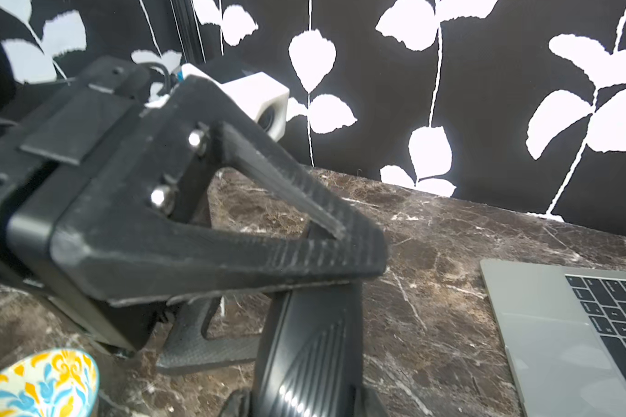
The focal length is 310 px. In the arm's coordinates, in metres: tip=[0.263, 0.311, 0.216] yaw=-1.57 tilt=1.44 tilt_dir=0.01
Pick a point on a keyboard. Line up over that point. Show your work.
Keyboard: pixel (620, 309)
Where the gripper would land: (299, 400)
Offset right in the picture ~ 0.336 m
Offset up in the picture ~ 0.182 m
Picture right, in the arm's axes = (cos(yaw), sin(yaw)) = (cos(-1.57), sin(-1.57)) = (0.001, -1.000)
Picture up, in the arm's axes = (-sin(yaw), cos(yaw)) = (1.000, 0.001)
Move = offset right * picture right + offset up * picture up = 0.336 * (0.001, -1.000) + 0.182 * (1.000, 0.001) = (0.182, -0.336) m
Target = tip + move = (0.263, 0.311) + (0.182, -0.336) = (0.445, -0.025) m
Distance to move = sqrt(0.182**2 + (-0.336)**2) = 0.382 m
Lined up already (within 0.02 m)? 0.382 >= 0.02, so no
